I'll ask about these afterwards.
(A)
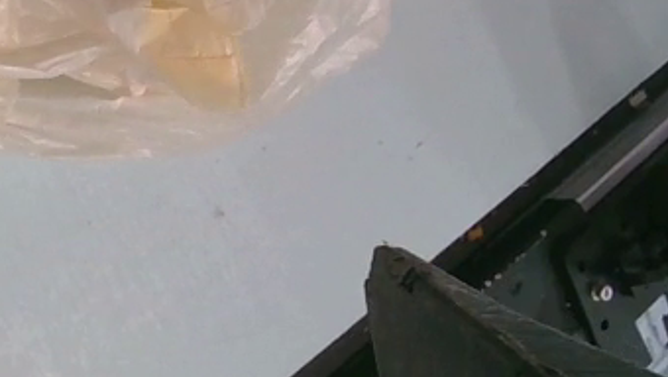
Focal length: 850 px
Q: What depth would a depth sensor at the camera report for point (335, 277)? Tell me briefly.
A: Depth: 41.3 centimeters.
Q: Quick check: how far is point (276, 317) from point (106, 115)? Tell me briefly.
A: Looks like 16.4 centimeters.
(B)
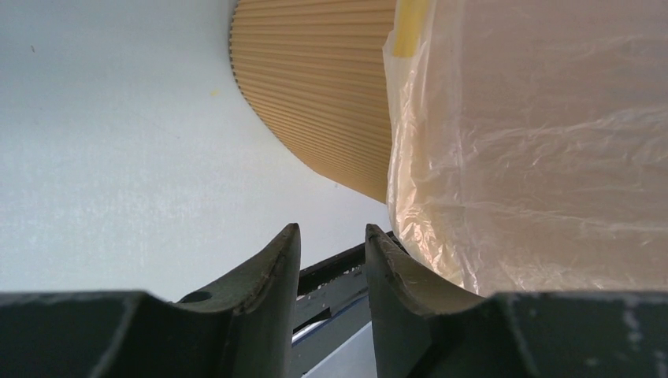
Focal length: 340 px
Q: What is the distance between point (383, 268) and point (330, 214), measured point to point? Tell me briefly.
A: Approximately 26.9 centimeters.
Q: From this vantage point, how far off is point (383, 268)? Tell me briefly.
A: Roughly 9.4 centimeters from the viewpoint.
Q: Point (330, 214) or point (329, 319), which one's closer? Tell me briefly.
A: Point (330, 214), I think.
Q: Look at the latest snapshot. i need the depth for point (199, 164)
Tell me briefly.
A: The depth is 22.3 centimeters.
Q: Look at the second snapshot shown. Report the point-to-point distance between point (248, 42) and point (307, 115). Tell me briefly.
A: About 5.6 centimeters, straight-line.
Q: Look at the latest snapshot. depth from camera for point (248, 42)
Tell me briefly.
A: About 19.4 centimeters.
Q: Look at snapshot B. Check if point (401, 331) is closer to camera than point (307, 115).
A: Yes.
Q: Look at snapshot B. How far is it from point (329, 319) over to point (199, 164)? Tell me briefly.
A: Approximately 27.8 centimeters.
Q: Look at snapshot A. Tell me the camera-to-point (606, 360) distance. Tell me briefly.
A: The depth is 10.5 centimeters.
